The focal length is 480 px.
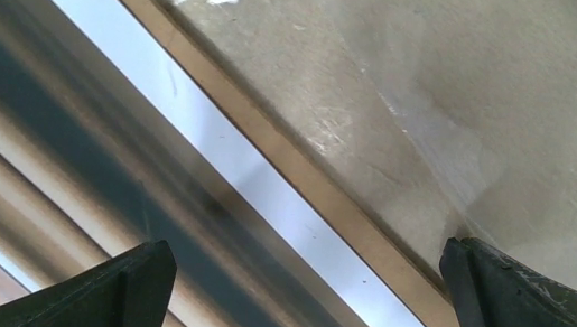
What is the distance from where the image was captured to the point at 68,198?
182 mm

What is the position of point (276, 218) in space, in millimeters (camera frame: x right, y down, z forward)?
(-4, 18, 158)

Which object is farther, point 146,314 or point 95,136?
point 95,136

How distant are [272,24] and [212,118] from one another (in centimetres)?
3.4

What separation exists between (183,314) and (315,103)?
0.104 meters

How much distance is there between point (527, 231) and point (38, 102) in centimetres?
16.1

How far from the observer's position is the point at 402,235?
0.149m

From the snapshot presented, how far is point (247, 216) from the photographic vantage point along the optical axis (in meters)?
0.161

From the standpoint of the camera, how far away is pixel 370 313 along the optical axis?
0.534 ft

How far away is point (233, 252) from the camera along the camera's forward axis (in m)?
0.169

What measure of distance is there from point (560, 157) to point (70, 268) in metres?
0.182

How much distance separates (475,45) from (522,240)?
2.37 inches

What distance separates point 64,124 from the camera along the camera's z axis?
0.552 ft

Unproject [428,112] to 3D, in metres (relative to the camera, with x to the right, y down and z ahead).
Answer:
(0.039, -0.014, 0.131)

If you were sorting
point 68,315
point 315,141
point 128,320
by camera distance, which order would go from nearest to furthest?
point 68,315 → point 128,320 → point 315,141

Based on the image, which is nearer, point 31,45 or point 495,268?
point 495,268

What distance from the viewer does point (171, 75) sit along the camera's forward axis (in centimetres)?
14.7

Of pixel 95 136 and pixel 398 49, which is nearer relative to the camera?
pixel 398 49

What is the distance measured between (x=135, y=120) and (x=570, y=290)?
0.430ft

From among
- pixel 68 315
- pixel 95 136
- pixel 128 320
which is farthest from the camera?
pixel 95 136

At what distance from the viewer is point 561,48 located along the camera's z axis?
114 millimetres

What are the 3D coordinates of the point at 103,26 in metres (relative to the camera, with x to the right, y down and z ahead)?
(-0.054, -0.040, 0.148)

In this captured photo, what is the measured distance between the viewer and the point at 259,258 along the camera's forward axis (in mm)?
167
